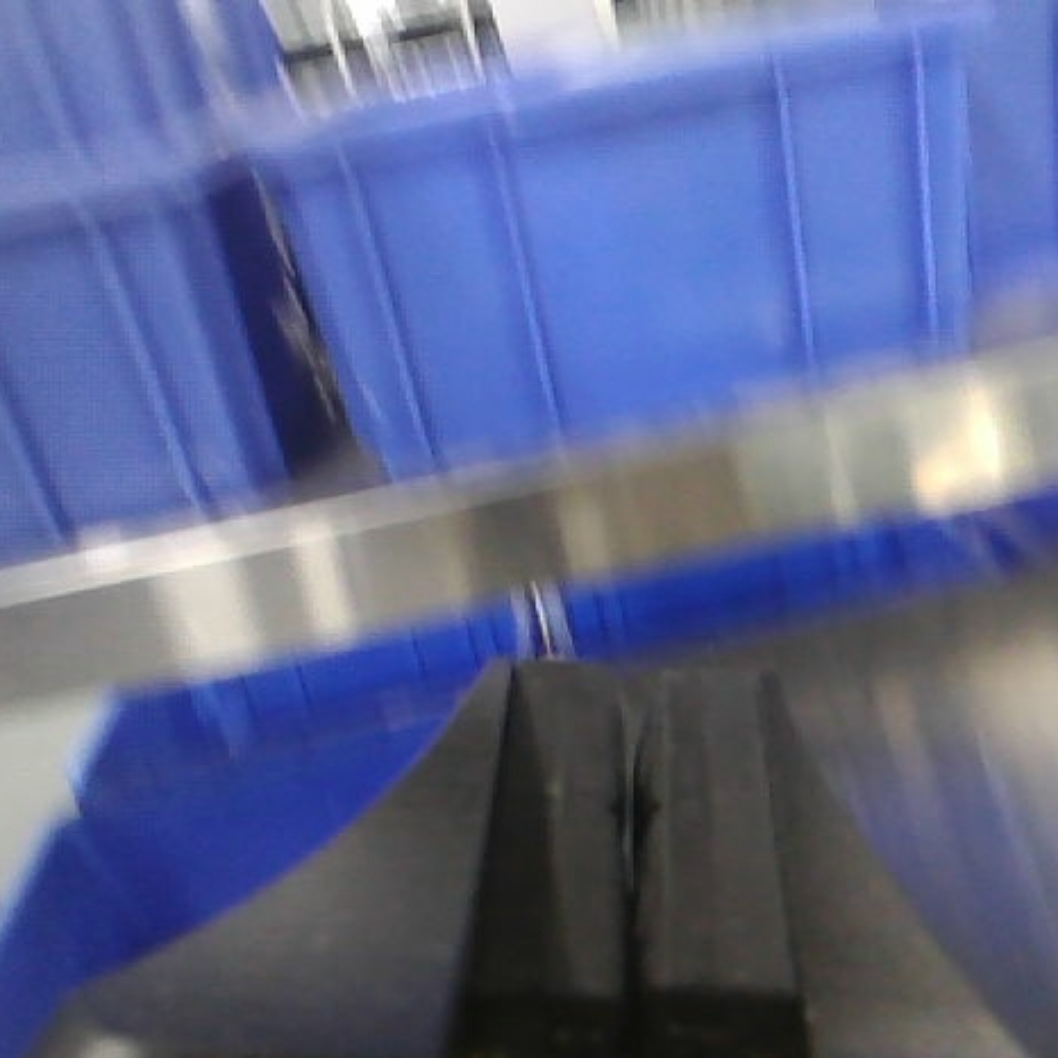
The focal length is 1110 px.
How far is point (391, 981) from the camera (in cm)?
6.4
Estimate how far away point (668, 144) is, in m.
0.518
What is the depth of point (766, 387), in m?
0.567
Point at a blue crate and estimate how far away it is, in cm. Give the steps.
Position in the image: (661, 237)
Edge pixels: (315, 305), (963, 178)
Span in the image = √((963 - 315)² + (305 - 178)²) = 660 px
True span ≈ 31.9 cm
Distance = focal length · true span / span in the image = 1110 · 31.9 / 660 = 53.6 cm
